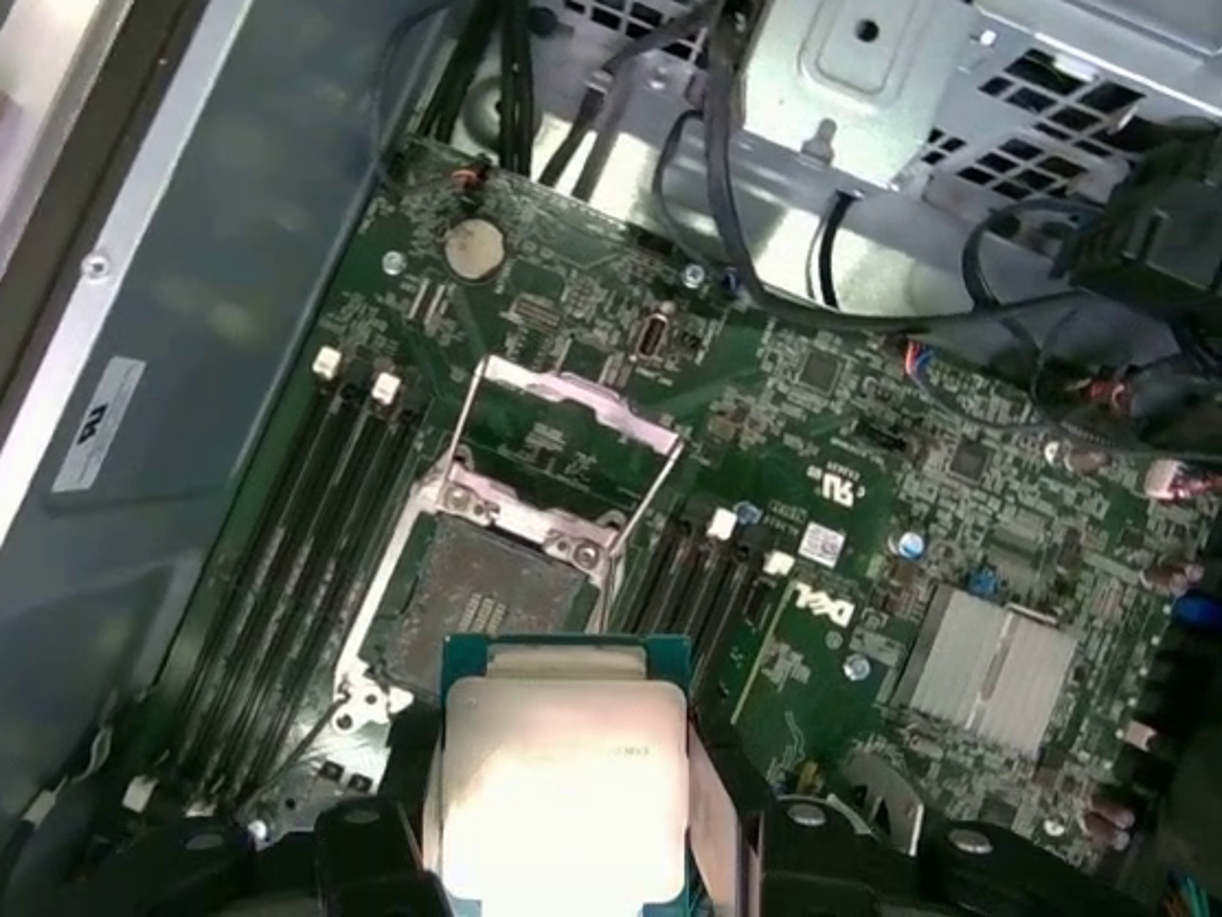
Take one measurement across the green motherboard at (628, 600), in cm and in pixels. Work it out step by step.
Real span ≈ 29.8 cm
Endpoints: (259, 446), (1089, 794)
Span in pixels = sqrt((1089 - 259)^2 + (794 - 446)^2) = 900 px
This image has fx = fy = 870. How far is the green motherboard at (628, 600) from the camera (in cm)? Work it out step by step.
Depth = focal length * real span / span in pixels = 870 * 29.8 / 900 = 28.8 cm
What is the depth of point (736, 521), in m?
0.28
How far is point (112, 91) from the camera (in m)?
0.14
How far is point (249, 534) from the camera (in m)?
0.29
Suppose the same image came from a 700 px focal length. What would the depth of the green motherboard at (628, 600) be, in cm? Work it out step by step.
Depth = focal length * real span / span in pixels = 700 * 29.8 / 900 = 23.2 cm
